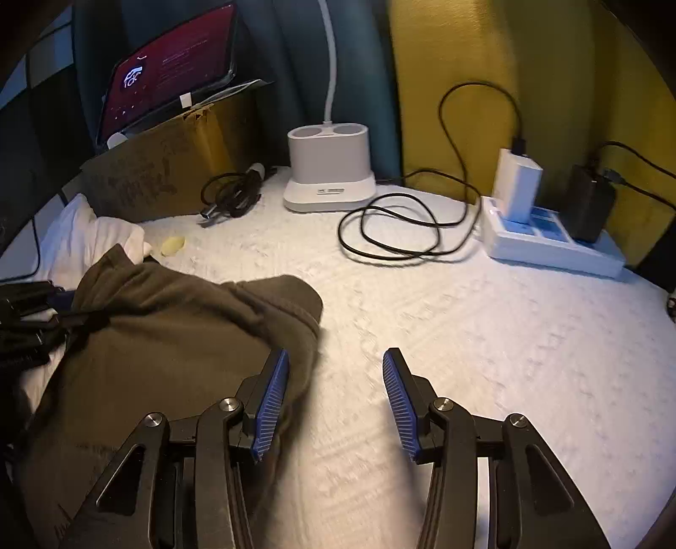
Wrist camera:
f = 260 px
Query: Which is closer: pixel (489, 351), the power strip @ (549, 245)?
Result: pixel (489, 351)
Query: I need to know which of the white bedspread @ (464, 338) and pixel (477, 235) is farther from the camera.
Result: pixel (477, 235)
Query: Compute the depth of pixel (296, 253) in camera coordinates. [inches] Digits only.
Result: 8.6
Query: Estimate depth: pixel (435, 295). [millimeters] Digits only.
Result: 178
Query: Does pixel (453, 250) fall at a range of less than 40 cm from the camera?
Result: Yep.
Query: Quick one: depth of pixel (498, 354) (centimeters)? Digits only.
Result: 14.1
